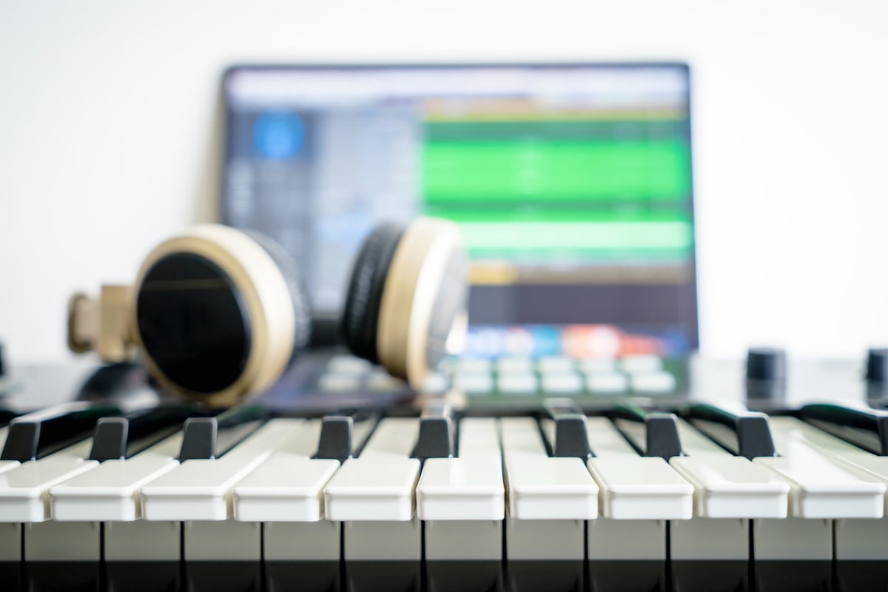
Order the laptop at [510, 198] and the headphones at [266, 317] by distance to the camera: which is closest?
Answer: the headphones
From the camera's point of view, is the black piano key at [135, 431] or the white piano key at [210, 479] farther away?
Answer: the black piano key
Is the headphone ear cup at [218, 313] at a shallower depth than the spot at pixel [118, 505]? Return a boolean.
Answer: false
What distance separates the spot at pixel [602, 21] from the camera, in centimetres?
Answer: approximately 50.7 centimetres
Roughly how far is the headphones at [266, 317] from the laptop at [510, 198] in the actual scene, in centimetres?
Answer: approximately 26.4 centimetres
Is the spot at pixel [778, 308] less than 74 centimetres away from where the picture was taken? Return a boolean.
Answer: true
